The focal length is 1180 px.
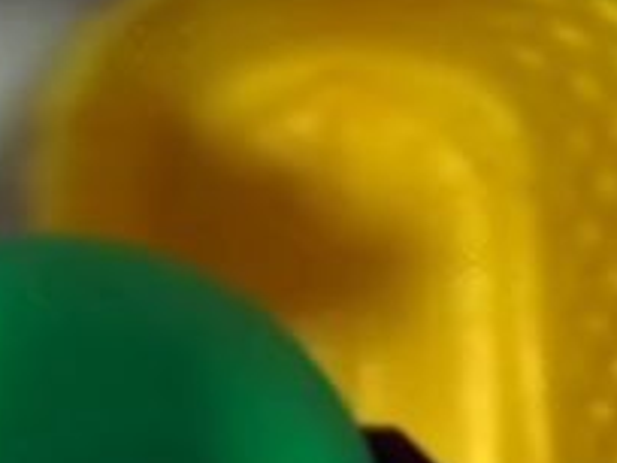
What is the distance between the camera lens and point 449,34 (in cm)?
36.3

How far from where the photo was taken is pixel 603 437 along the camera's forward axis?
35.7 cm

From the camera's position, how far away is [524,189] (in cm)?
37.7

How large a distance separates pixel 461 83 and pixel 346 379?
0.100 metres

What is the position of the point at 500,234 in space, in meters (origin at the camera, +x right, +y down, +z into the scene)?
(0.062, 0.001, 0.377)

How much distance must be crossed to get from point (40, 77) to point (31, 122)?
0.015 metres

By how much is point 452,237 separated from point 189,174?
0.086 meters

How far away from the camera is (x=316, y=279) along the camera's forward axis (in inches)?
14.45

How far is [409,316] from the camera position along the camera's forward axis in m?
0.371

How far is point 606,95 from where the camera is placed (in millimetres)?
340

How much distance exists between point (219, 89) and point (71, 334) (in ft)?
0.848

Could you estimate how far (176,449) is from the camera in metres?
0.096

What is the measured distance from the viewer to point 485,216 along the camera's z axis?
1.234ft

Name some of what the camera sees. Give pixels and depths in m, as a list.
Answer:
- yellow basket (509,213): 0.377 m

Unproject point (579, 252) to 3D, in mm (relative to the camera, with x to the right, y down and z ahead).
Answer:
(86, 7, 369)
